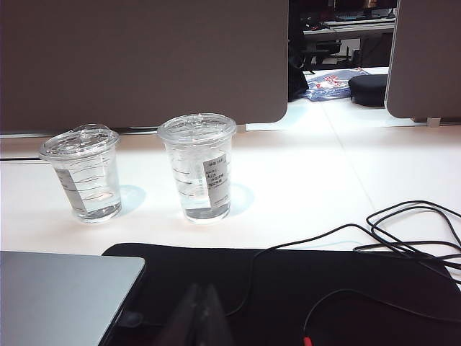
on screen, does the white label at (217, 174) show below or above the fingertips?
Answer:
above
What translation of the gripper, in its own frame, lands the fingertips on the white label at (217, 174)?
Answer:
left by 1.8 cm, down by 12.7 cm, forward by 27.1 cm
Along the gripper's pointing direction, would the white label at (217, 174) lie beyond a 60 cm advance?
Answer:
no
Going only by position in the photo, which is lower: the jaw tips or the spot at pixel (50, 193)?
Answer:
the jaw tips
